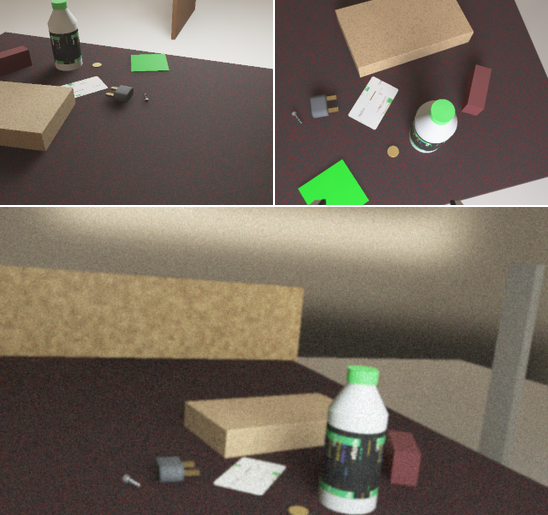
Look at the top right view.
(1) Tell me how far into the scene the plug @ (321, 105) sits, measured from the camera.
Solution: 424 millimetres
(2) Seen from the camera, which is farther off, the bottle @ (433, 125) or the coin @ (393, 151)?
Solution: the coin
(3) Camera distance of the spot at pixel (377, 159)?
Solution: 421 millimetres
(4) What depth would a depth sensor at the camera report for the block @ (476, 90)?
Solution: 440 millimetres
